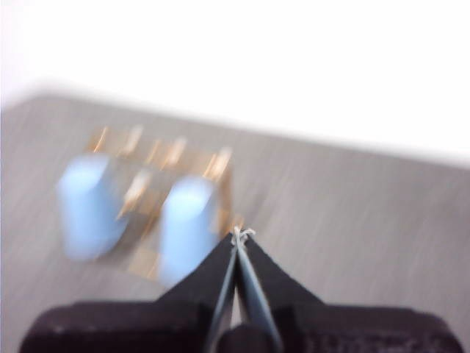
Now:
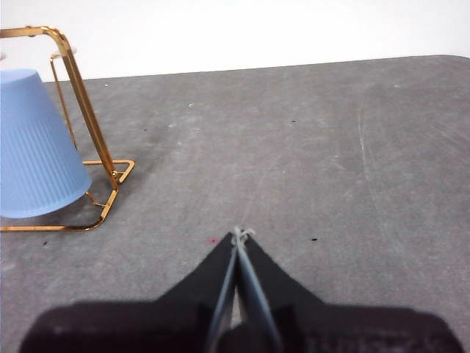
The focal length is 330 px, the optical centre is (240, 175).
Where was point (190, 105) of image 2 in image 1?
[289, 171]
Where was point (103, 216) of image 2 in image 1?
hidden
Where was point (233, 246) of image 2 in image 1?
on the gripper
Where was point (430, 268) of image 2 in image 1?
out of view
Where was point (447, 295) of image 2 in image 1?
out of view
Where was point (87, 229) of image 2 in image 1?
hidden
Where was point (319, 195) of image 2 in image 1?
[369, 303]
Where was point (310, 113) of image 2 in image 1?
[384, 212]
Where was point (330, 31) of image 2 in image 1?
[426, 125]
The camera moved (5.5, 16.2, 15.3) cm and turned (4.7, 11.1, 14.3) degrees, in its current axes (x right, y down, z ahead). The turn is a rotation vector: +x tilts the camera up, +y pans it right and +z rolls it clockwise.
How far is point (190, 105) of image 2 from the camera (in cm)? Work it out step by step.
In image 1: (289, 171)
Lens distortion: small
Corrected for the turn = (289, 171) rotated by (-4.7, -11.1, -14.3) degrees = (226, 194)
Disparity in y = 194 − 105 = 89 px
Pixels from centre = 194 − 175 = 19 px
Depth = (focal length × move down − pixels from centre × move ahead) ÷ disparity = (330 × 16.2 − 19 × 15.3) ÷ 89 = (5346 − 290.7) ÷ 89 = 5055.3 ÷ 89 = 56.8 cm
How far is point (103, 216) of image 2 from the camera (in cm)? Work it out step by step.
In image 1: hidden, so can't triangulate
Depth ≈ 33.1 cm
